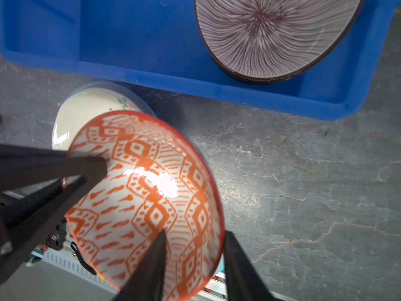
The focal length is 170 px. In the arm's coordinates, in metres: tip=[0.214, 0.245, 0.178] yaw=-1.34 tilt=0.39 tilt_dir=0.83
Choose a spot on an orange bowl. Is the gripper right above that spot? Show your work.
Orange bowl: pixel (148, 198)
Where the gripper would land: (202, 210)
Offset right in the picture ≈ -0.052 m
Offset up in the picture ≈ -0.003 m
Picture right, in the arm's axes = (cos(yaw), sin(yaw)) = (cos(-1.34), sin(-1.34)) = (0.229, -0.973)
Picture up, in the arm's axes = (-sin(yaw), cos(yaw)) = (0.973, 0.229)
Move = offset right × picture right + offset up × picture up = -0.052 × (0.229, -0.973) + (-0.003) × (0.973, 0.229) = (-0.015, 0.050) m
New position = tip + move = (0.214, 0.245) + (-0.015, 0.050) = (0.199, 0.295) m
Distance to move = √((-0.015)² + 0.050²) = 0.052 m
Lined up (within 0.02 m)? 0.052 ≥ 0.02, so no
